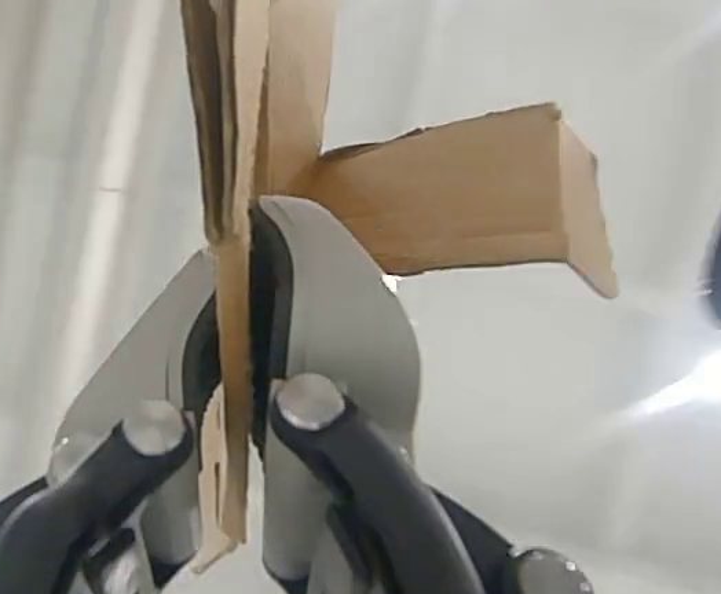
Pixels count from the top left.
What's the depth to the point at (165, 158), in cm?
The point at (165, 158) sits about 350.1 centimeters away.

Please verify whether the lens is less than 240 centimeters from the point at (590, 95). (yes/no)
No.

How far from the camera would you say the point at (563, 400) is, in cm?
The camera is 350.9 centimeters from the point at (563, 400).

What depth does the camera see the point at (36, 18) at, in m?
Looks like 3.283 meters.

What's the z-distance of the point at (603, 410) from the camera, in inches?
About 138.3 inches from the camera.

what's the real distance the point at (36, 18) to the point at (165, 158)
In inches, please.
That's roughly 42.3 inches.

